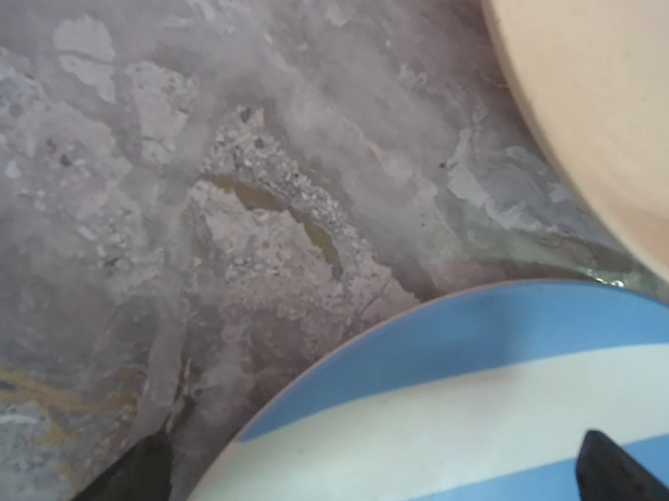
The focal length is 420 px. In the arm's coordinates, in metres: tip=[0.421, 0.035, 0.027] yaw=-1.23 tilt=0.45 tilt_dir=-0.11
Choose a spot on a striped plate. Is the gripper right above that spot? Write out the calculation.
Striped plate: pixel (393, 480)
Spot straight below the gripper: (365, 441)
Offset right in the picture ≈ 0.007 m
Offset up in the picture ≈ -0.010 m
Picture right, in the arm's axes = (cos(yaw), sin(yaw)) = (cos(-1.23), sin(-1.23)) = (0.334, -0.942)
Picture up, in the arm's axes = (-sin(yaw), cos(yaw)) = (0.942, 0.334)
Move = offset right * picture right + offset up * picture up = 0.007 * (0.334, -0.942) + (-0.010) * (0.942, 0.334) = (-0.007, -0.010) m
Goal = tip + move = (0.421, 0.035) + (-0.007, -0.010) = (0.414, 0.025) m
Distance to move = sqrt((-0.007)^2 + (-0.010)^2) = 0.012 m
Lined up (within 0.02 m)? 0.012 < 0.02, so yes
